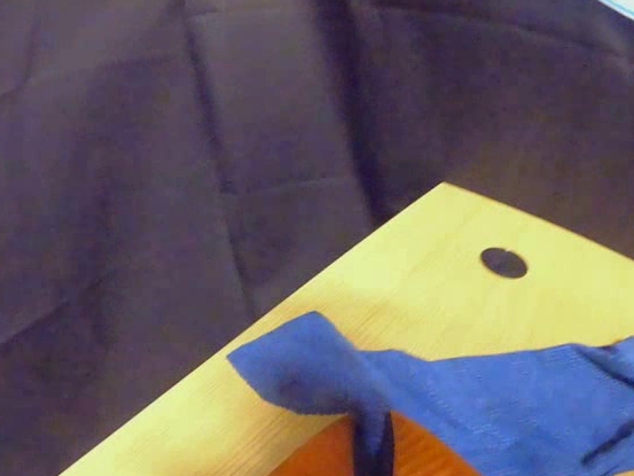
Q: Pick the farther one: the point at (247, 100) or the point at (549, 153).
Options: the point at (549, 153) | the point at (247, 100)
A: the point at (247, 100)
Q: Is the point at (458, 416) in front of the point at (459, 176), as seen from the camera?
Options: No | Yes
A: Yes
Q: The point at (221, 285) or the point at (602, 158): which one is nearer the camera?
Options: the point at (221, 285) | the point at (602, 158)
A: the point at (602, 158)
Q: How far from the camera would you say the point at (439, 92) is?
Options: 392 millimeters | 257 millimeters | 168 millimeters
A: 392 millimeters
